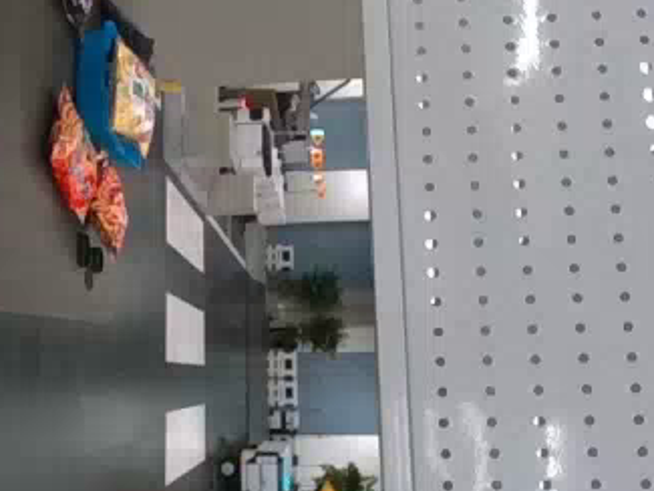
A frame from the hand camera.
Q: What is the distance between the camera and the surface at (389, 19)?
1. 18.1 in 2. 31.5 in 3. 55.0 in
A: 1. 18.1 in
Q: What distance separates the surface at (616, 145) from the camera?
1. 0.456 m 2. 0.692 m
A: 1. 0.456 m
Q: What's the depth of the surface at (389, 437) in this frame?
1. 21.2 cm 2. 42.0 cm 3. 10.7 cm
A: 2. 42.0 cm
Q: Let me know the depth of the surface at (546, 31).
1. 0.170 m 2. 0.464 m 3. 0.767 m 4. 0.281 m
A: 2. 0.464 m
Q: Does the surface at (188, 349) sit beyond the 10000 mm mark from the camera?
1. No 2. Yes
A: 1. No
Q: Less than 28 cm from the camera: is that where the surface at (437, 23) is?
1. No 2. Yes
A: 1. No
